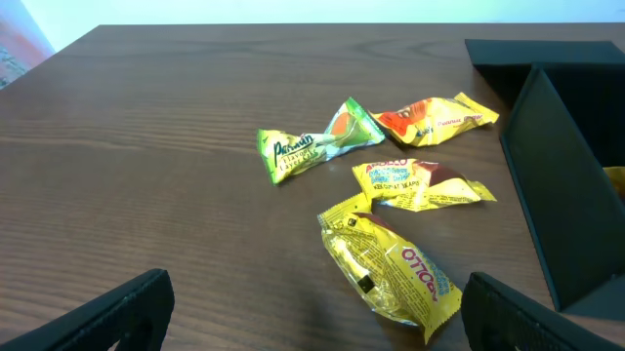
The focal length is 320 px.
At what distance from the camera does the surface at column 73, row 48 appear, in millimeters? No need to be exact. Tell me briefly.
Answer:
Depth: 556 mm.
Checking: how far is the surface at column 238, row 317 from my camera right now, in millimeters? No need to be exact. Tell me briefly.
Answer:
It's roughly 219 mm from the lens.
The surface at column 85, row 256 or the surface at column 440, row 60, which one's closer? Tell me briefly.
Answer:
Closer: the surface at column 85, row 256
How far is the surface at column 271, row 199 from me, looking through this camera, in millimeters? No need to be exact. Tell me briefly.
Answer:
It's roughly 291 mm from the lens.
